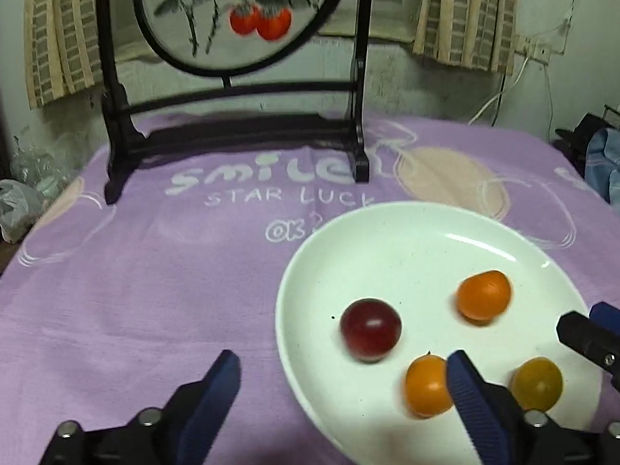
For the dark red fruit at [369, 328], the width is 3.8 cm.
In the real scene, the dark red fruit at [369, 328] and the yellow-green fruit at [536, 383] are separated by 11.2 cm, point to point.
When the dark red fruit at [369, 328] and the round painted screen are compared by camera distance, the farther is the round painted screen.
Comparing how far the yellow-green fruit at [536, 383] and the white plate are from the camera, the farther is the white plate.
